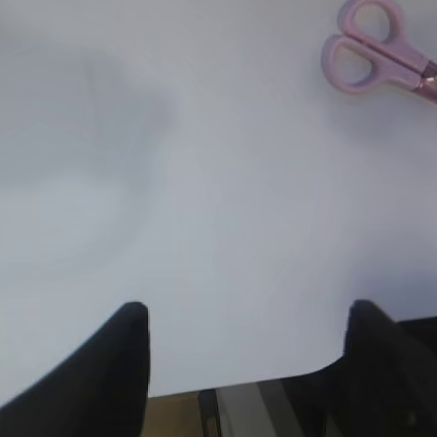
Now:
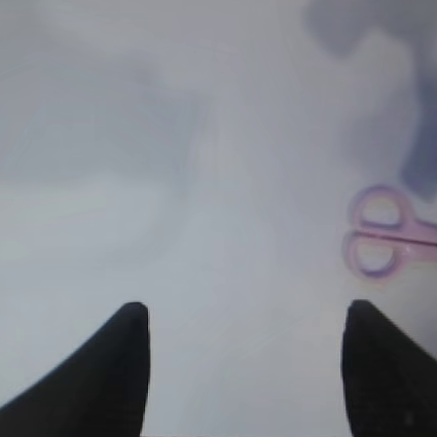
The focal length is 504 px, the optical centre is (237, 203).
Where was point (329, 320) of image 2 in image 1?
[242, 261]
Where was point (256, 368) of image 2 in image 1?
[175, 321]
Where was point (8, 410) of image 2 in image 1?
on the gripper
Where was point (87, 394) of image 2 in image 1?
on the gripper
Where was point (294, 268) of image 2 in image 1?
[197, 215]
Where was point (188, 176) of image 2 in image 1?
[67, 135]
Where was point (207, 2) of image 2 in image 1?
out of view
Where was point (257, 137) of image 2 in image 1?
[134, 83]
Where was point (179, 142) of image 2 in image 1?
[50, 100]
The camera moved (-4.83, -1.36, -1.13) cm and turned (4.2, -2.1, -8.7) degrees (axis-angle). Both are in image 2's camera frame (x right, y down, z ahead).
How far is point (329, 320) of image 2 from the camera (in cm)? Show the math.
Match in image 1: (242, 261)
Lens distortion: small
Corrected for the turn = (242, 261) rotated by (-4.2, 2.1, 8.7) degrees = (249, 300)
Disparity in x = 249 - 329 = -80 px
Pixels from centre = 249 - 237 = 12 px
Depth = (focal length * move right - pixels from centre * move ahead) / disparity = (504 * (-4.83) - 12 * (-1.13)) / (-80) = (-2434.32 - (-13.56)) / (-80) = -2420.76 / (-80) = 30.3 cm
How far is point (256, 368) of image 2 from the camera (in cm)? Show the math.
Match in image 1: (175, 321)
Lens distortion: small
Corrected for the turn = (175, 321) rotated by (-4.2, 2.1, 8.7) degrees = (172, 350)
Disparity in x = 172 - 256 = -84 px
Pixels from centre = 172 - 237 = -65 px
Depth = (focal length * move right - pixels from centre * move ahead) / disparity = (504 * (-4.83) - (-65) * (-1.13)) / (-84) = (-2434.32 - 73.45) / (-84) = -2507.77 / (-84) = 29.9 cm
